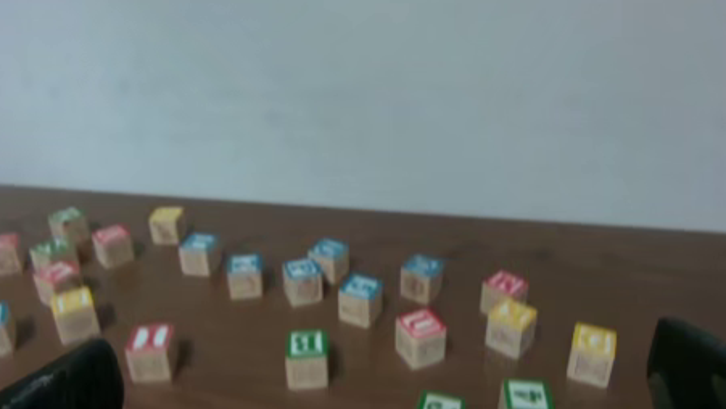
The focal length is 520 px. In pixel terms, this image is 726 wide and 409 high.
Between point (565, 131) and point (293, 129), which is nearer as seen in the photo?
point (565, 131)

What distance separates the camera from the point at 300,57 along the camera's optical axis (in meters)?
0.603

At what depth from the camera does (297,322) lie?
466mm

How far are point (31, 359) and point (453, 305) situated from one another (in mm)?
359

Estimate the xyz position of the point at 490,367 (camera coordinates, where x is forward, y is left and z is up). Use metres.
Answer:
(0.415, -0.101, -0.129)

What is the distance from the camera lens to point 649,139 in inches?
22.95

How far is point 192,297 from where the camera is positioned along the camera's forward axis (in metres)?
0.502

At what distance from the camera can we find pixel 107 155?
69.6 centimetres

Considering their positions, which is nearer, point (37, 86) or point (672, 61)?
point (672, 61)

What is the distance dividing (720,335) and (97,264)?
0.599m

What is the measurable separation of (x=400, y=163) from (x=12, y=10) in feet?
1.681

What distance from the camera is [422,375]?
407 millimetres

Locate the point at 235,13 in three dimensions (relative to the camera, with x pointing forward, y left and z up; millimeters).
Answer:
(593, 146, 219)

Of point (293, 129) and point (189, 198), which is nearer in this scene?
point (293, 129)

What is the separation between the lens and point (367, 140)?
63.3cm

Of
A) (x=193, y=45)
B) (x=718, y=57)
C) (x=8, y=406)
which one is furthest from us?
(x=193, y=45)

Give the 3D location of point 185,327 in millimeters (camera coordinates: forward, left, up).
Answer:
(461, 154, -107)

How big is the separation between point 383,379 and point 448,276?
15.6cm

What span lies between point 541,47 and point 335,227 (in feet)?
1.012

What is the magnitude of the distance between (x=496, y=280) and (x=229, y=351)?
0.237 metres

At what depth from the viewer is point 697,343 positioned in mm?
81

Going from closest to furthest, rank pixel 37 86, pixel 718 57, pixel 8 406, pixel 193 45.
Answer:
1. pixel 8 406
2. pixel 718 57
3. pixel 193 45
4. pixel 37 86

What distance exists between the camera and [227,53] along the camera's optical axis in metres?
0.614
